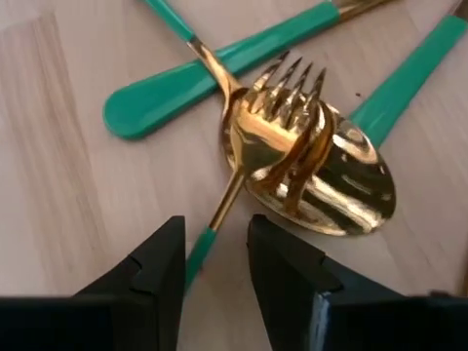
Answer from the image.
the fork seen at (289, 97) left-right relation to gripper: Right
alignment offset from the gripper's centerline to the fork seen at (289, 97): 0.9 in right; 1.6 in up
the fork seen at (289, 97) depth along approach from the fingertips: 0.6 in
